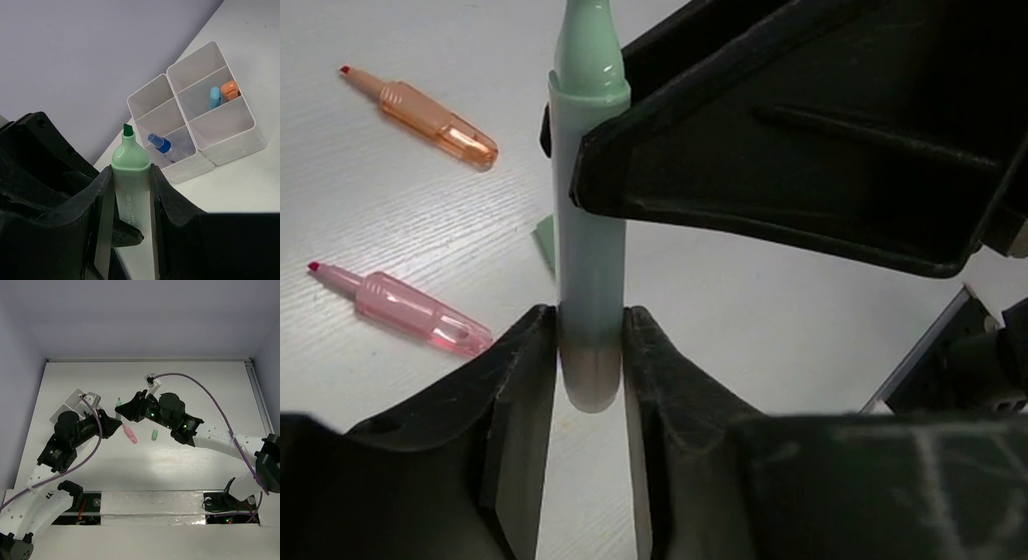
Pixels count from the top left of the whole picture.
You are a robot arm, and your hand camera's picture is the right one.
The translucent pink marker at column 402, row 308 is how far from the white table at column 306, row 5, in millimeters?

The distance is about 233 mm.

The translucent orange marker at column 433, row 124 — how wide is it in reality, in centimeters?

Maybe 2.6 cm.

